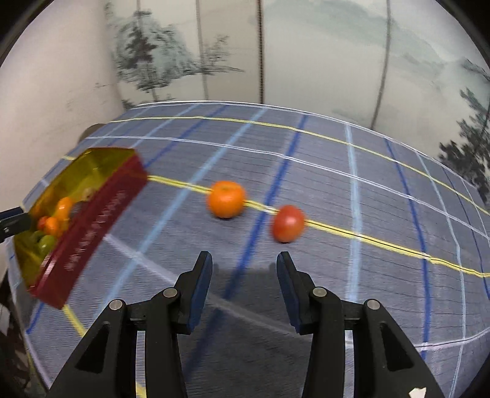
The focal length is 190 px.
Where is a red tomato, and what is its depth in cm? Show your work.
Position in the image: (288, 223)
Opposite edges: (281, 242), (295, 206)
Size in the image = √((295 - 281)² + (242 - 206)²) = 39 px
Real size ≈ 3.5 cm
Distance = focal length · real size / size in the image = 190 · 3.5 / 39 = 17.1 cm
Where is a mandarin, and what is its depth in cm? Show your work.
Position in the image: (227, 199)
Opposite edges: (206, 199), (245, 199)
Size in the image = 245 - 206 = 39 px
Real size ≈ 3.8 cm
Distance = focal length · real size / size in the image = 190 · 3.8 / 39 = 18.5 cm
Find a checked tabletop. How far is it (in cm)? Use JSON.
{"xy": [352, 190], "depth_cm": 21.6}
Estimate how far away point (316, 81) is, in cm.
57.0
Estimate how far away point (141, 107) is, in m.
0.546
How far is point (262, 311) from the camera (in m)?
0.130
